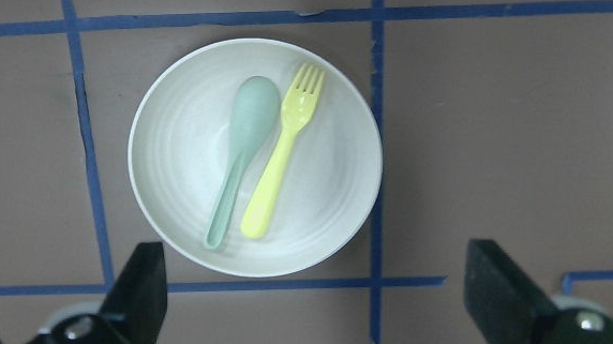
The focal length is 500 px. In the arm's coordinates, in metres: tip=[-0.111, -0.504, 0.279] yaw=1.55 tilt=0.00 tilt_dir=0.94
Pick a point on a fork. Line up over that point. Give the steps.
Fork: at (302, 96)
Spot straight below the gripper: (299, 113)
Gap right in the picture ≈ 0.003 m
Gap up in the picture ≈ 0.014 m
Picture right, in the arm's axes = (cos(yaw), sin(yaw)) = (cos(1.55), sin(1.55)) = (0.021, 1.000)
Picture up, in the arm's axes = (-sin(yaw), cos(yaw)) = (-1.000, 0.021)
Move = gap right · picture right + gap up · picture up = 0.003 · (0.021, 1.000) + 0.014 · (-1.000, 0.021) = (-0.014, 0.003) m
New position = tip + move = (-0.111, -0.504) + (-0.014, 0.003) = (-0.125, -0.501) m
Distance to move = √((-0.014)² + 0.003²) = 0.014 m
Lined up before moving (within 0.02 m)? 0.014 < 0.02, so yes
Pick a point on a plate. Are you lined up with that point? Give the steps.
Plate: at (178, 147)
Spot straight below the gripper: (299, 113)
Gap right in the picture ≈ -0.102 m
Gap up in the picture ≈ -0.029 m
Picture right, in the arm's axes = (cos(yaw), sin(yaw)) = (cos(1.55), sin(1.55)) = (0.021, 1.000)
Picture up, in the arm's axes = (-sin(yaw), cos(yaw)) = (-1.000, 0.021)
Move = gap right · picture right + gap up · picture up = -0.102 · (0.021, 1.000) + (-0.029) · (-1.000, 0.021) = (0.027, -0.103) m
New position = tip + move = (-0.111, -0.504) + (0.027, -0.103) = (-0.084, -0.607) m
Distance to move = √(0.027² + (-0.103)²) = 0.106 m
Lined up (within 0.02 m)? 0.106 ≥ 0.02, so no
